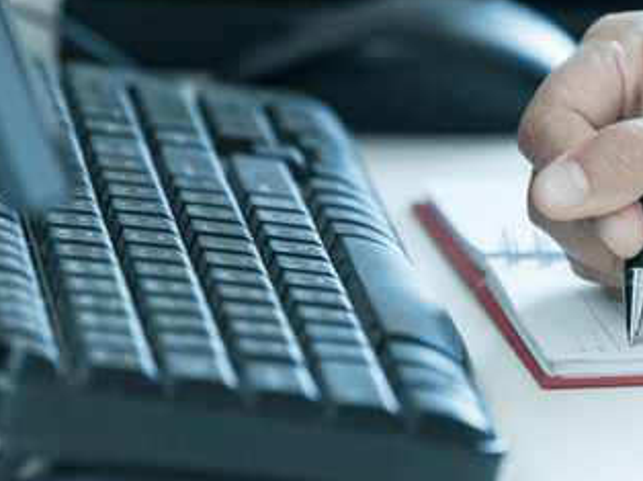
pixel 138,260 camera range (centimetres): 47
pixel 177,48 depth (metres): 0.72
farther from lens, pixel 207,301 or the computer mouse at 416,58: computer mouse at 416,58
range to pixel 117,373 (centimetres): 43
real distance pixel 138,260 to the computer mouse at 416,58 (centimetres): 19
